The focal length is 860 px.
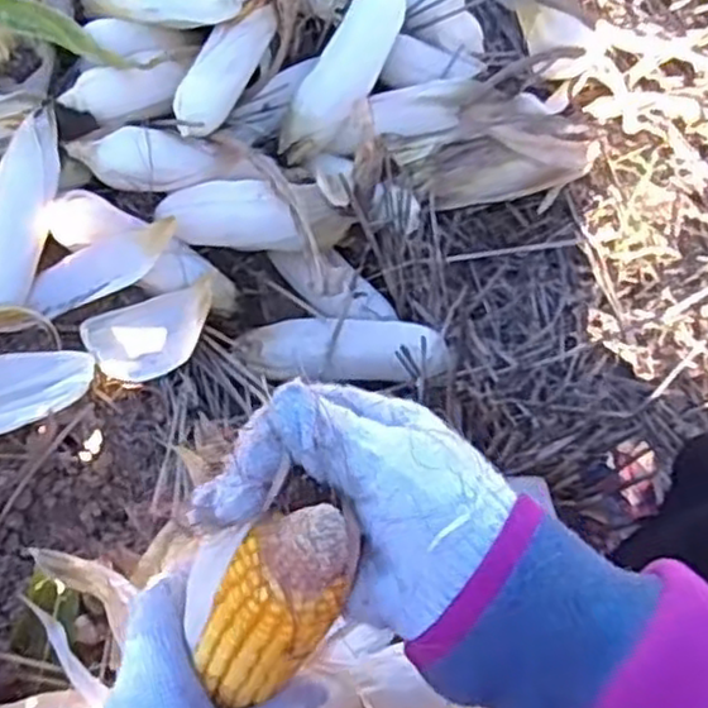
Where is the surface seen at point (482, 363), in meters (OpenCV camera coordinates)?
(0.109, 0.007, 0.783)

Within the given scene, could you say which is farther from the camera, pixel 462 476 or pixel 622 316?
pixel 622 316

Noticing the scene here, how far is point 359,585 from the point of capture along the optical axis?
350mm

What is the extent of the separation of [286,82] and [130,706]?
668mm

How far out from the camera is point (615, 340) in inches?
35.72

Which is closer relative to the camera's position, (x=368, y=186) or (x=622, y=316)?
(x=368, y=186)

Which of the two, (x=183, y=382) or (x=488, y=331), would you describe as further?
(x=488, y=331)

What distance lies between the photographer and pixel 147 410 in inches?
32.32

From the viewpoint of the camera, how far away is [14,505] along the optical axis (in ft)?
2.431

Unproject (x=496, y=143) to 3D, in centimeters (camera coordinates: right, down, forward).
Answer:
(14.3, -21.8, 90.3)

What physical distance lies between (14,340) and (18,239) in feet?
0.328

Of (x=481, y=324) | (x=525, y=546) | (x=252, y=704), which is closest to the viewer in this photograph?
(x=525, y=546)

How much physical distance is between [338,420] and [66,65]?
0.738 metres

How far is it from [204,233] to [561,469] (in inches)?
16.18

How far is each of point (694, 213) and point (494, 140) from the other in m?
0.238

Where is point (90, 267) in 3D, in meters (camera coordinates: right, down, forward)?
(-0.258, -0.085, 0.811)

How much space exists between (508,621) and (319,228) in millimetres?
542

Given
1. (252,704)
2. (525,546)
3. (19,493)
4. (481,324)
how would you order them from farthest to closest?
(481,324) → (19,493) → (252,704) → (525,546)

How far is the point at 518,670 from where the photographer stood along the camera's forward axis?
1.057 feet

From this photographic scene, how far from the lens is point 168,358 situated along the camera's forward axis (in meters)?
0.829

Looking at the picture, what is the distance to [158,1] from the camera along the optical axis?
850 millimetres

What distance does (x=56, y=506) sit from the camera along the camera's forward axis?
75.6 cm

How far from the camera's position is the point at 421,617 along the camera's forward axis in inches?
13.14
